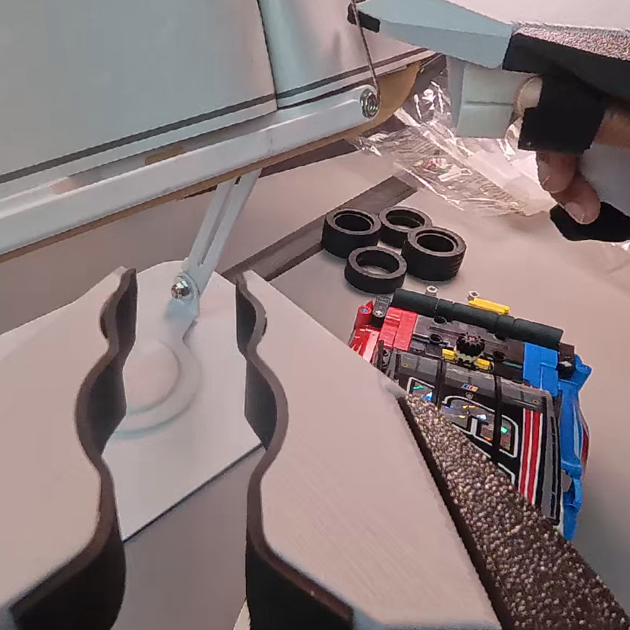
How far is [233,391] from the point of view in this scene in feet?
1.120

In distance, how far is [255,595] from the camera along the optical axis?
76 millimetres

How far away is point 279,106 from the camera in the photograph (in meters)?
0.241

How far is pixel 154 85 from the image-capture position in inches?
7.61

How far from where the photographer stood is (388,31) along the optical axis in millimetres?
245

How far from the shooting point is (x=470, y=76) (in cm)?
24.9

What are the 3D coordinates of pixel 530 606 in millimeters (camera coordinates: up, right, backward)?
(-32, 22, -70)

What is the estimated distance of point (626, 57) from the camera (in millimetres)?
212

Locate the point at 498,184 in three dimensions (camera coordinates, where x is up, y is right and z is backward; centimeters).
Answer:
(10.8, 14.5, -54.9)

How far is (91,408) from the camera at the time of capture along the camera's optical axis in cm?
8.8

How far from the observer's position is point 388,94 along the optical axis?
305 millimetres

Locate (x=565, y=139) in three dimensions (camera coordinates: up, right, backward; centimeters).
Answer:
(6.4, 8.7, -24.5)
